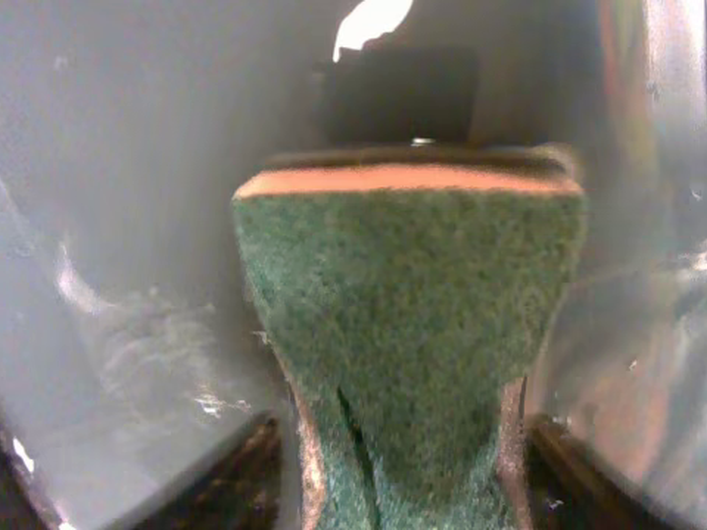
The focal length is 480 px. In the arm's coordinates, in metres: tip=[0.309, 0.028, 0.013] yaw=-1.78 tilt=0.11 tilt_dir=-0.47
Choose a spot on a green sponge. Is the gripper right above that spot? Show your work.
Green sponge: at (407, 295)
Where the gripper would land: (401, 438)
Offset right in the image ≈ 0.001 m
Offset up in the image ≈ 0.035 m
Image right, in the arm's axes = (cos(yaw), sin(yaw)) = (cos(-1.78), sin(-1.78)) = (-0.208, -0.978)
Image up, in the arm's axes = (-sin(yaw), cos(yaw)) = (0.978, -0.208)
Move = offset right × image right + offset up × image up = 0.001 × (-0.208, -0.978) + 0.035 × (0.978, -0.208) = (0.034, -0.008) m
Target = tip + move = (0.309, 0.028) + (0.034, -0.008) = (0.343, 0.020) m
Length of the move = √(0.034² + (-0.008)²) = 0.035 m
Lined up (within 0.02 m)? 0.035 ≥ 0.02, so no
